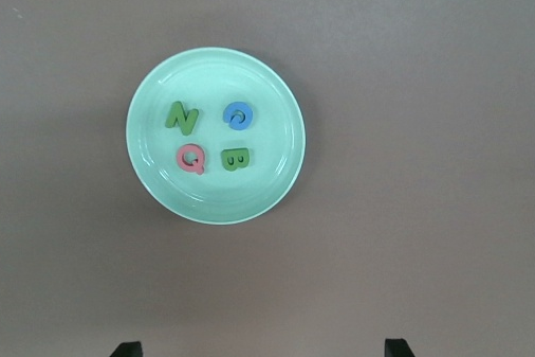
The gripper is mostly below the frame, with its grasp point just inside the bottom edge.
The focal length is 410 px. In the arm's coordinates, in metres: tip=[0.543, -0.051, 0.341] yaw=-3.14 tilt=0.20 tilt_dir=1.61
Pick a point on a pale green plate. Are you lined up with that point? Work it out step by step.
Pale green plate: at (269, 180)
Where the gripper would land: (276, 160)
Gap right in the picture ≈ -0.009 m
Gap up in the picture ≈ -0.023 m
Picture right, in the arm's axes = (cos(yaw), sin(yaw)) = (cos(-3.14), sin(-3.14)) = (-1.000, -0.002)
Picture up, in the arm's axes = (-sin(yaw), cos(yaw)) = (0.002, -1.000)
Move = gap right × picture right + gap up × picture up = -0.009 × (-1.000, -0.002) + (-0.023) × (0.002, -1.000) = (0.009, 0.023) m
Target = tip + move = (0.543, -0.051) + (0.009, 0.023) = (0.552, -0.028) m
Distance to move = √(0.009² + 0.023²) = 0.025 m
Lined up (within 0.02 m)? 0.025 ≥ 0.02, so no
